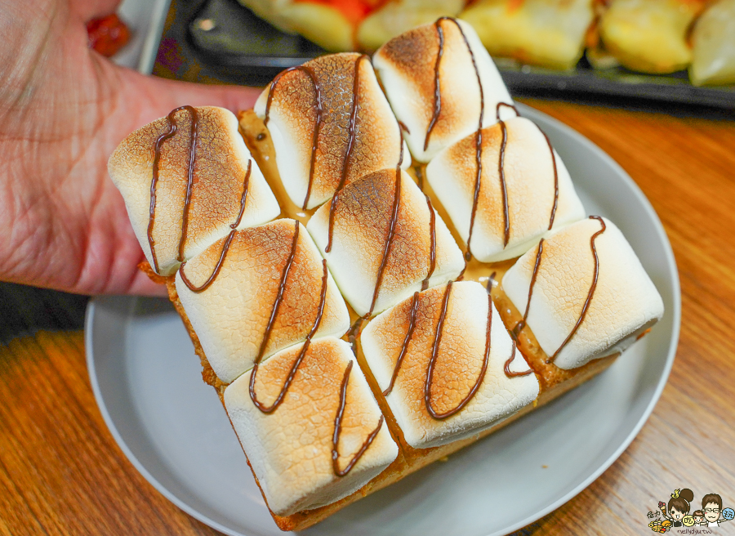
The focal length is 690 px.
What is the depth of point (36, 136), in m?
0.195
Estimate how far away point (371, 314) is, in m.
0.171
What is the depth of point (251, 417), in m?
0.157
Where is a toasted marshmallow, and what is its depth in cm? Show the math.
Pixel: (309, 427)
Edge pixels: (295, 347), (324, 504)
Apparent size = √((324 - 295)² + (504 - 347)²) = 160 px
True size ≈ 3.6 cm
Depth = focal length · true size / apparent size = 690 · 3.6 / 160 = 15.5 cm
